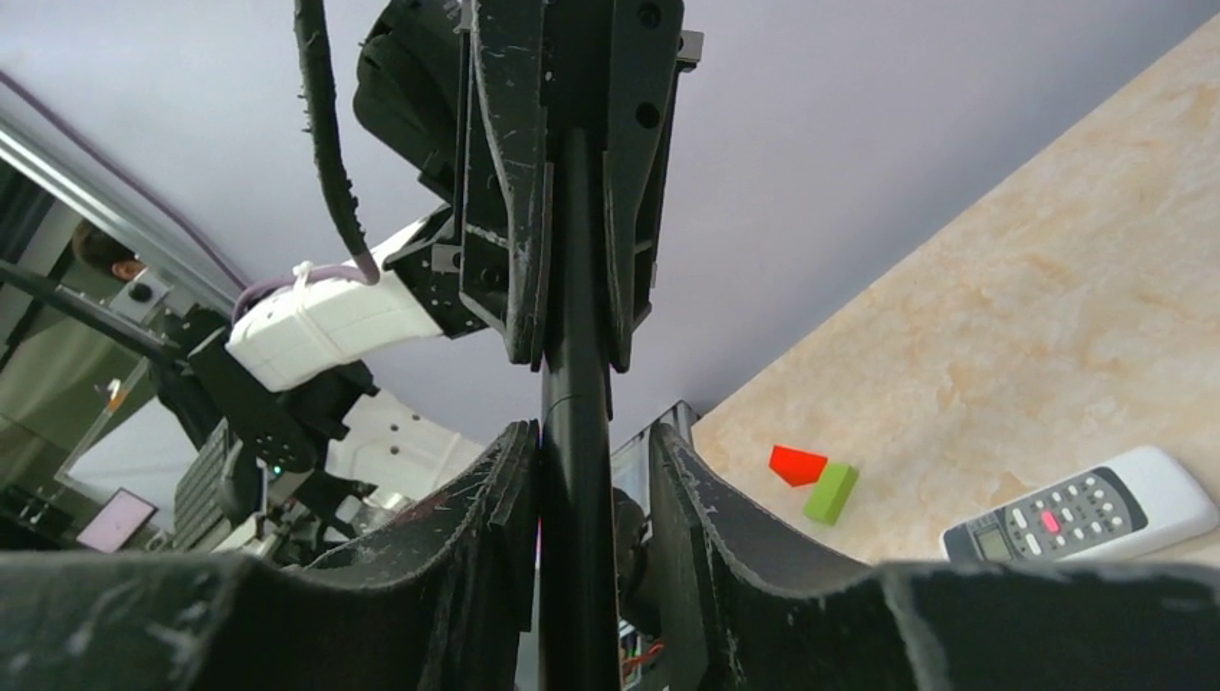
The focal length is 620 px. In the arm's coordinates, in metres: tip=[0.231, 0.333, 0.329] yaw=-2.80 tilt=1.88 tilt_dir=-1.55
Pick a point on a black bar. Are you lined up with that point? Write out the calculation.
Black bar: at (577, 619)
Where the gripper would land, going straight down: (593, 435)
Gap right in the image ≈ -0.007 m
Gap up in the image ≈ -0.047 m
Image right, in the arm's axes = (cos(yaw), sin(yaw)) = (cos(-2.80), sin(-2.80)) = (-0.942, -0.335)
Image up, in the arm's axes = (-sin(yaw), cos(yaw)) = (0.335, -0.942)
Move = gap right × image right + gap up × image up = -0.007 × (-0.942, -0.335) + (-0.047) × (0.335, -0.942) = (-0.009, 0.047) m
Target = tip + move = (0.231, 0.333) + (-0.009, 0.047) = (0.222, 0.380) m
Distance to move = √((-0.009)² + 0.047²) = 0.048 m
Lined up (within 0.02 m)? 0.048 ≥ 0.02, so no
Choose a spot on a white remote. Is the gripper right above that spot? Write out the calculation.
White remote: at (1128, 507)
Where the gripper would land, going straight down: (593, 435)
Gap right in the image ≈ 0.116 m
Gap up in the image ≈ 0.137 m, after correcting for the viewing angle (in raw pixels, the point is below the landing spot)
Image right, in the arm's axes = (cos(yaw), sin(yaw)) = (cos(-2.80), sin(-2.80)) = (-0.942, -0.335)
Image up, in the arm's axes = (-sin(yaw), cos(yaw)) = (0.335, -0.942)
Move = gap right × image right + gap up × image up = 0.116 × (-0.942, -0.335) + 0.137 × (0.335, -0.942) = (-0.063, -0.168) m
Target = tip + move = (0.231, 0.333) + (-0.063, -0.168) = (0.168, 0.165) m
Distance to move = √((-0.063)² + (-0.168)²) = 0.179 m
Lined up (within 0.02 m)? 0.179 ≥ 0.02, so no
